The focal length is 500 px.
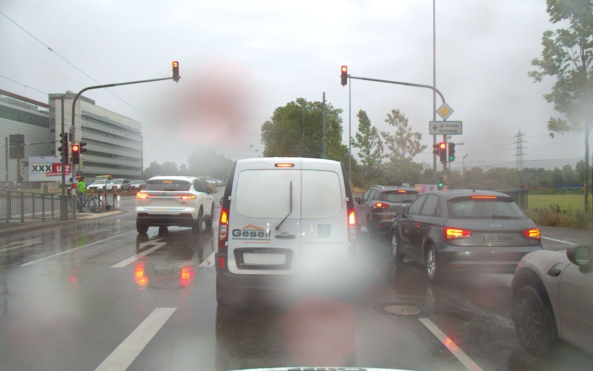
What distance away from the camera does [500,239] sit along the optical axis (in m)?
7.33

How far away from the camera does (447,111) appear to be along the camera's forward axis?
23.2 m

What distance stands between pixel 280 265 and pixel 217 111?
1.84m

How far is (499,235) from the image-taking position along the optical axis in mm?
7348

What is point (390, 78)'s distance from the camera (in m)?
23.4

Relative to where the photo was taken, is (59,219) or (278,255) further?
(59,219)

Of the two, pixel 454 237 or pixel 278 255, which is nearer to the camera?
pixel 278 255

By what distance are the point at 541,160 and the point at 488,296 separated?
1706 centimetres

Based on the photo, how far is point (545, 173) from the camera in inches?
861

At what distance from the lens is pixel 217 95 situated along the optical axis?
5.74 meters

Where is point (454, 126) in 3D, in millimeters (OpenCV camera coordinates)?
(7106, -2461, 23167)

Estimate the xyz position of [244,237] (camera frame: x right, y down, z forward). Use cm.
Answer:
(-66, 60, 576)

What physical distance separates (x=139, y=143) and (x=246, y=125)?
9250 mm

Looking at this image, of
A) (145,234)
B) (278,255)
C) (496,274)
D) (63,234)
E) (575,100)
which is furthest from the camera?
(63,234)

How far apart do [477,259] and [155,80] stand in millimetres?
18881

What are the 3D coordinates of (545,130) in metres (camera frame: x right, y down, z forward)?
(10.72, -2.15, 21.86)

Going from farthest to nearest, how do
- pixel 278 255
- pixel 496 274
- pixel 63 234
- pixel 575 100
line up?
1. pixel 63 234
2. pixel 575 100
3. pixel 496 274
4. pixel 278 255

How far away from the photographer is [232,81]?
5728 millimetres

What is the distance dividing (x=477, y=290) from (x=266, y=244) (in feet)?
11.0

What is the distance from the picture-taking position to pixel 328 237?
578 cm

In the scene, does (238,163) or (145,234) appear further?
(145,234)

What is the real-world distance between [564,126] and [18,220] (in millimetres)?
18043

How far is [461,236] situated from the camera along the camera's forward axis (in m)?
7.37
